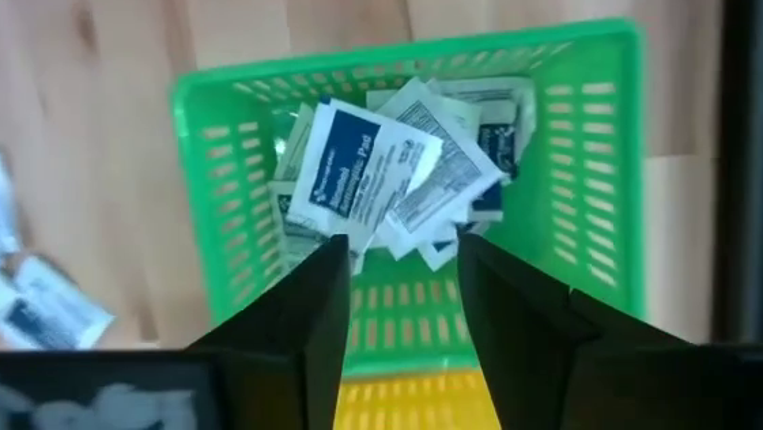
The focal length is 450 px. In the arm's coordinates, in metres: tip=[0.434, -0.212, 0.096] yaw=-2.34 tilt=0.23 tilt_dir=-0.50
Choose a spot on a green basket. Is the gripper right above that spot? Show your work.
Green basket: pixel (571, 226)
Spot straight below the gripper: (408, 213)
Error right in the image: about 0.070 m
Error up in the image: about -0.009 m
Image right, in the arm's axes = (cos(yaw), sin(yaw)) = (cos(-2.34), sin(-2.34)) = (-0.696, -0.718)
Image up, in the arm's axes = (-sin(yaw), cos(yaw)) = (0.718, -0.696)
Move = error right * image right + error up * image up = 0.070 * (-0.696, -0.718) + (-0.009) * (0.718, -0.696) = (-0.055, -0.044) m
New position = tip + move = (0.434, -0.212) + (-0.055, -0.044) = (0.379, -0.256) m
Distance to move = sqrt((-0.055)^2 + (-0.044)^2) = 0.070 m
Lined up (within 0.02 m)? 0.070 >= 0.02, so no
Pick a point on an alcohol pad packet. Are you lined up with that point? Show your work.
Alcohol pad packet: pixel (369, 151)
Spot straight below the gripper: (408, 213)
Error right in the image: about -0.014 m
Error up in the image: about 0.024 m
Image right, in the arm's axes = (cos(yaw), sin(yaw)) = (cos(-2.34), sin(-2.34)) = (-0.696, -0.718)
Image up, in the arm's axes = (-sin(yaw), cos(yaw)) = (0.718, -0.696)
Move = error right * image right + error up * image up = -0.014 * (-0.696, -0.718) + 0.024 * (0.718, -0.696) = (0.027, -0.007) m
New position = tip + move = (0.434, -0.212) + (0.027, -0.007) = (0.461, -0.219) m
Distance to move = sqrt(0.027^2 + (-0.007)^2) = 0.028 m
Lined up (within 0.02 m)? 0.028 >= 0.02, so no
